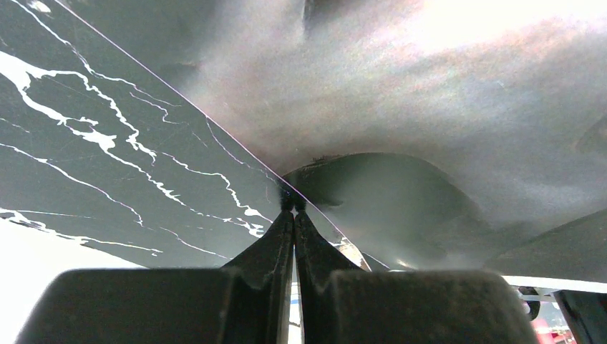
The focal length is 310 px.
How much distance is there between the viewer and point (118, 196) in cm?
13.2

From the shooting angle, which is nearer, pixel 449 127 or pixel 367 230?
pixel 449 127

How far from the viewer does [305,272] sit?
75 mm

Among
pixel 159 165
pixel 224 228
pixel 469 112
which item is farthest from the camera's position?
pixel 224 228

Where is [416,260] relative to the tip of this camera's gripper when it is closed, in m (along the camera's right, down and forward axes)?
(0.074, 0.034, 0.038)

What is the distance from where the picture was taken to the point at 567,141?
97 millimetres

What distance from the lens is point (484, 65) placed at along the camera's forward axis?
7.4 centimetres

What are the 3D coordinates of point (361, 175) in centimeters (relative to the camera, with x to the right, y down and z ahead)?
(2.4, 0.0, 11.5)

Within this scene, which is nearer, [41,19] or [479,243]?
[41,19]

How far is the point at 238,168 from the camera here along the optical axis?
4.55 inches

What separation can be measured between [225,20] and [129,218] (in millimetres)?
119

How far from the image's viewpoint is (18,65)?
0.08 m

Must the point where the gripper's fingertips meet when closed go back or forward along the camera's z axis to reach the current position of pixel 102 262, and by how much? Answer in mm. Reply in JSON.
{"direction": "forward", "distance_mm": 52}

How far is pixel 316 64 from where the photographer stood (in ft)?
0.25

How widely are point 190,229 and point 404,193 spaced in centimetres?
10.8

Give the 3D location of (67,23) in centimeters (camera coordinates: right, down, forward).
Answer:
(-5.1, -3.4, 6.8)

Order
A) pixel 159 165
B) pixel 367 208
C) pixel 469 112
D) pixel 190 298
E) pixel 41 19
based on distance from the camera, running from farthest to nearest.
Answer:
pixel 367 208 > pixel 159 165 > pixel 469 112 > pixel 41 19 > pixel 190 298

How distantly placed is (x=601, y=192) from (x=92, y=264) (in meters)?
0.27

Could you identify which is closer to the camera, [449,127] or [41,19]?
[41,19]

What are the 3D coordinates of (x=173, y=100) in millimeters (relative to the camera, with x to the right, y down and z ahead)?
(-35, -21, 88)

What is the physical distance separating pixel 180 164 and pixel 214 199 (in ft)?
0.09

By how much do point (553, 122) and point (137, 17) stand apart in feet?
0.37

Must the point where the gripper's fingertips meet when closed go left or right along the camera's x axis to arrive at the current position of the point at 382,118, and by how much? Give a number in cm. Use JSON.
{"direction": "right", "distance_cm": 2.7}

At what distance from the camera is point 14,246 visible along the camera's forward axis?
0.18m

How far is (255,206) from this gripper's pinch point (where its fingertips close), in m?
0.02

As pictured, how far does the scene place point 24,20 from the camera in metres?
0.07
